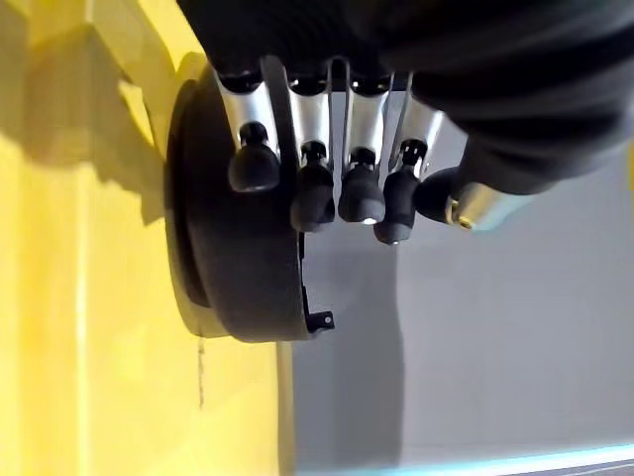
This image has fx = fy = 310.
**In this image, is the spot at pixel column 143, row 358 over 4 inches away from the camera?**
Nope

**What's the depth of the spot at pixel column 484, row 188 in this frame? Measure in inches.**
It's about 2.5 inches away.

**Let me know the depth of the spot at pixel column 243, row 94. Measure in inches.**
Depth: 2.9 inches.

